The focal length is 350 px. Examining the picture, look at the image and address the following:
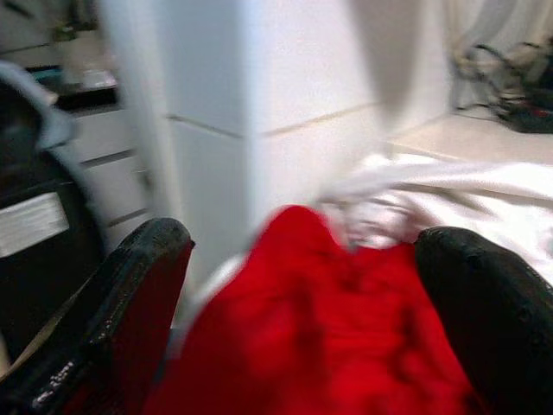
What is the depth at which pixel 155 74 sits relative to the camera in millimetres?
352

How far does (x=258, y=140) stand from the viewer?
0.306 meters

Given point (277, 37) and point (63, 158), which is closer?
point (277, 37)

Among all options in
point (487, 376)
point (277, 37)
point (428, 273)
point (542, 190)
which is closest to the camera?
point (487, 376)

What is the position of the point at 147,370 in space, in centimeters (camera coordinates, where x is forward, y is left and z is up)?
(7.1, 2.6, -3.4)

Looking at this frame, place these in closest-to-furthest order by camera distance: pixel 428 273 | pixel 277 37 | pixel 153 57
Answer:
pixel 428 273 → pixel 277 37 → pixel 153 57

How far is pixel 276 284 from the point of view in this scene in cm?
25.9

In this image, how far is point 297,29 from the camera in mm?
290

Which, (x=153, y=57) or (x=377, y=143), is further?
(x=377, y=143)

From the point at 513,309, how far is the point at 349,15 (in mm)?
333

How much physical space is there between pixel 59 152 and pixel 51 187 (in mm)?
40

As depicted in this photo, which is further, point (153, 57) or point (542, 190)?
point (153, 57)

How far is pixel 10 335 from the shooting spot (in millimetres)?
392

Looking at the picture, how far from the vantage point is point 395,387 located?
7.65 inches

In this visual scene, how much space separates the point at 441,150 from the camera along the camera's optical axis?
1.360 ft

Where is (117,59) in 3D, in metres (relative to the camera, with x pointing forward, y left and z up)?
(0.364, 0.167, 0.153)

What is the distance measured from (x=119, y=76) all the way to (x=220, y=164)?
15.1 cm

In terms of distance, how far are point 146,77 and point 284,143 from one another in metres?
0.161

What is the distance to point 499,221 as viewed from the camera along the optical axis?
0.224 meters

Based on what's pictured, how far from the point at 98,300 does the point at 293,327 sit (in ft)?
0.569

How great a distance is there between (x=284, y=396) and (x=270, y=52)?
24.5 cm

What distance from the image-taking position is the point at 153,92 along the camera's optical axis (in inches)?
14.22

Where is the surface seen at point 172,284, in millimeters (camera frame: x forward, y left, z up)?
(86, 26, -20)
